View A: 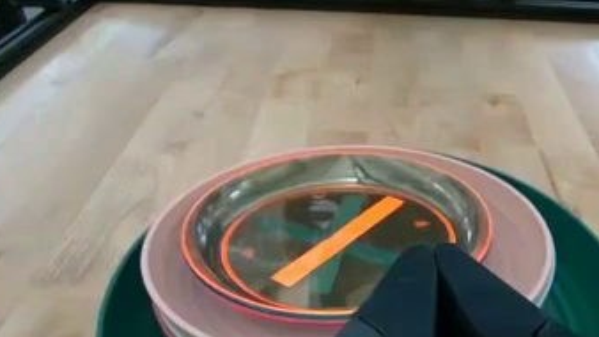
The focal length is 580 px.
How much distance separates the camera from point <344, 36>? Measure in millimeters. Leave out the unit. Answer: 653
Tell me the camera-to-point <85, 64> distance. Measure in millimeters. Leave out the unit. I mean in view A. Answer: 605
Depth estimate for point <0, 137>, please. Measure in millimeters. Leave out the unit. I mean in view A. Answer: 497
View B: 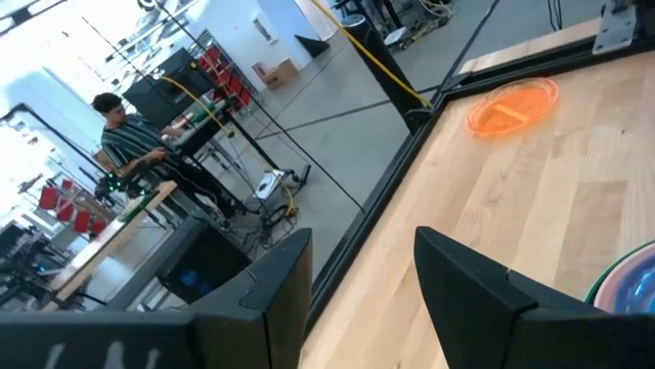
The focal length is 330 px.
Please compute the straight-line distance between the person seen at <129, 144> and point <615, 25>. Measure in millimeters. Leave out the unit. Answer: 2894
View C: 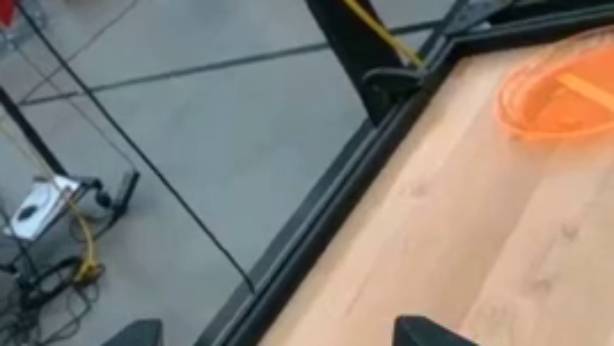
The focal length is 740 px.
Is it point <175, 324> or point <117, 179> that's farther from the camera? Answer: point <117, 179>
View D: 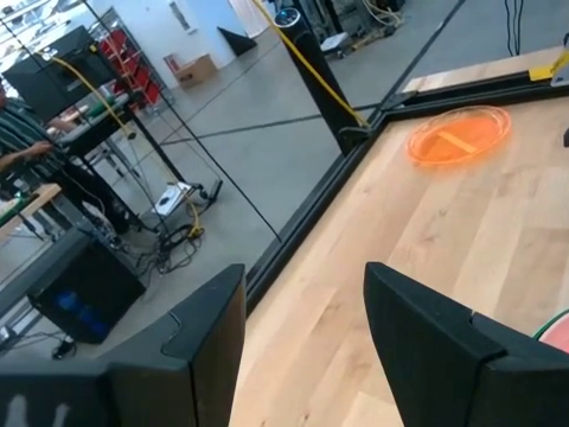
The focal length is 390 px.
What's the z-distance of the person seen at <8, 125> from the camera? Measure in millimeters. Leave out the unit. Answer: 2372
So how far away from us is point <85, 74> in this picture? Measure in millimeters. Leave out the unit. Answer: 2384
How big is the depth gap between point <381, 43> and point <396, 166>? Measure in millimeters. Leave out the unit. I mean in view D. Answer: 3295
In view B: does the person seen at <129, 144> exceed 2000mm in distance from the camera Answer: Yes.
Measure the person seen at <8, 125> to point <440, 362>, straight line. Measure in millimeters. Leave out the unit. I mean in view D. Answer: 2986
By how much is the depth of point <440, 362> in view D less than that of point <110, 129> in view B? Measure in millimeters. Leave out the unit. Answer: 2456
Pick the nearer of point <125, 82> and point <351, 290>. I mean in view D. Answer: point <351, 290>
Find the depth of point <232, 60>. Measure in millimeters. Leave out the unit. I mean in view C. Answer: 3833
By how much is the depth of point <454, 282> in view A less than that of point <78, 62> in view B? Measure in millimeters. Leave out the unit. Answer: 3771
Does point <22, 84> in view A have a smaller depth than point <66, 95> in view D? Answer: Yes.
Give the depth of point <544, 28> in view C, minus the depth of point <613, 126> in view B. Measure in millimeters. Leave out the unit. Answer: 316
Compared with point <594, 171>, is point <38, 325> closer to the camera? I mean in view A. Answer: Yes.
